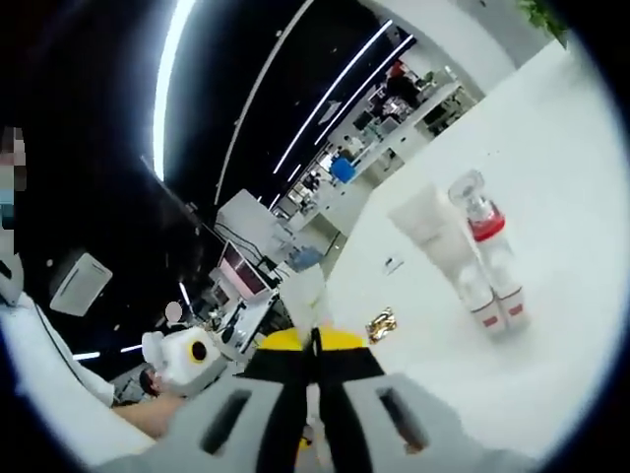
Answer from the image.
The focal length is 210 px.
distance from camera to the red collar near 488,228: 5 in
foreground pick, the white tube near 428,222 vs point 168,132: the white tube near 428,222
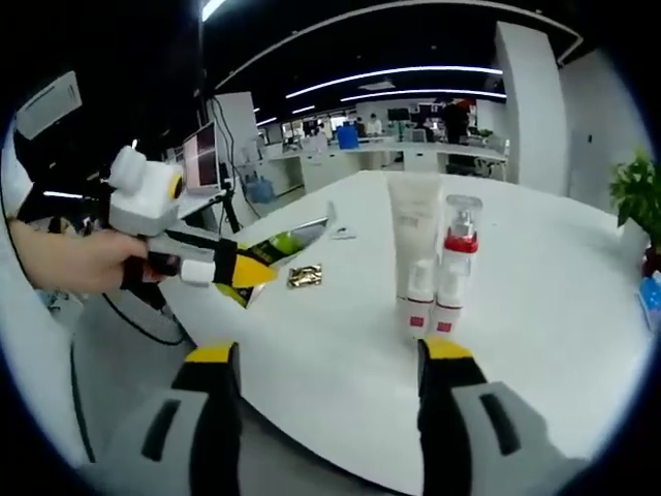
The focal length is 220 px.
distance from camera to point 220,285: 8 in
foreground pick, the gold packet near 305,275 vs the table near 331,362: the table
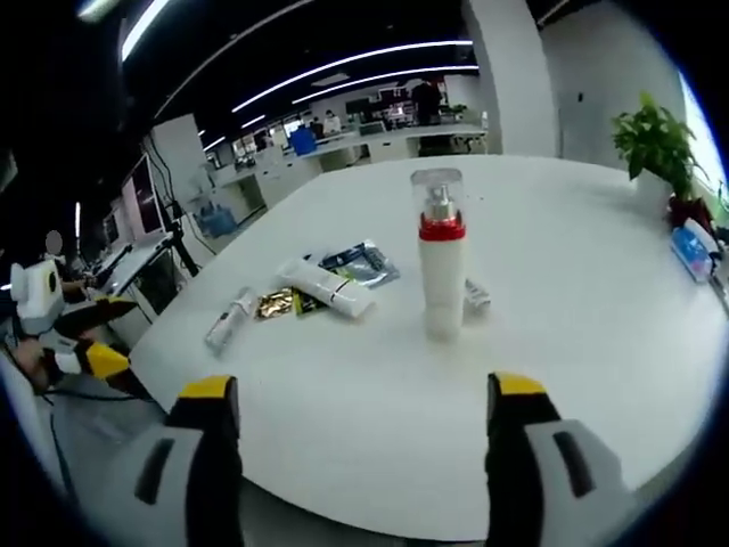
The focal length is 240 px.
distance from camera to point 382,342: 10 in
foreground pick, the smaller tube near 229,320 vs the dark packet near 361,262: the smaller tube
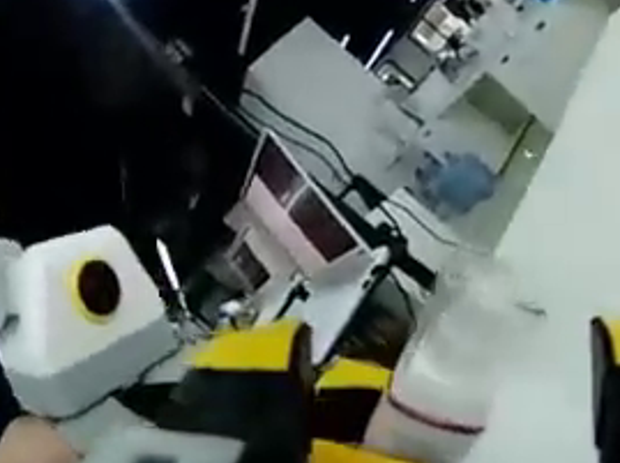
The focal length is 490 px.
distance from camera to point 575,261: 18 in
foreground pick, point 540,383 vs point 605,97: point 540,383
